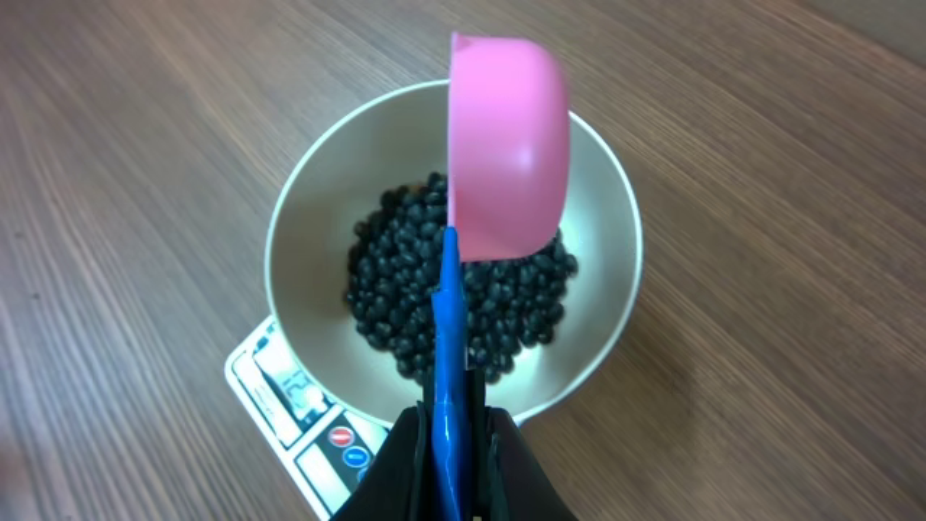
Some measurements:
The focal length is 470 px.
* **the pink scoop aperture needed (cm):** 4
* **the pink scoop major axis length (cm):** 7
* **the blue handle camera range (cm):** 10
